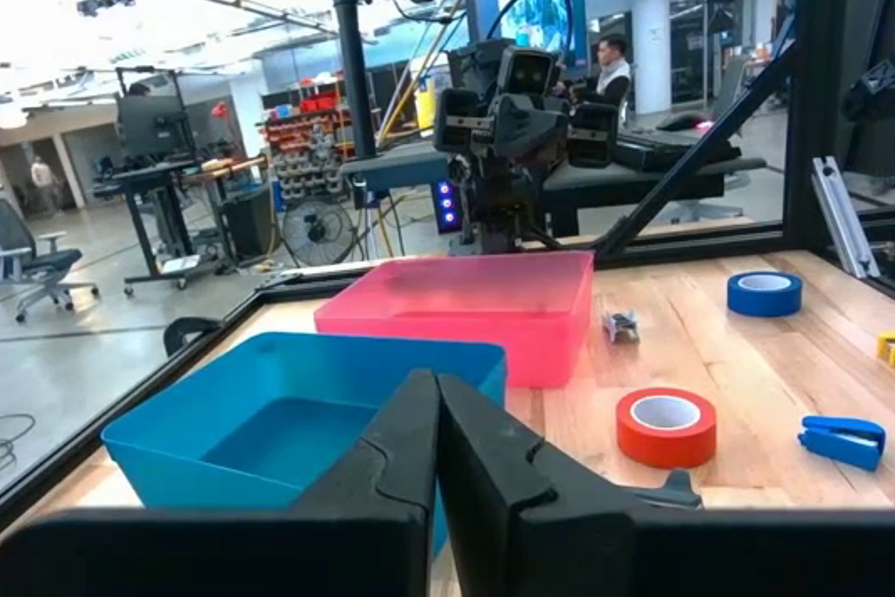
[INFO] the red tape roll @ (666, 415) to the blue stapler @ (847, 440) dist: 10 cm
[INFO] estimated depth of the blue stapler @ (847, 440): 32 cm
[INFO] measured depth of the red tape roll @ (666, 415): 37 cm
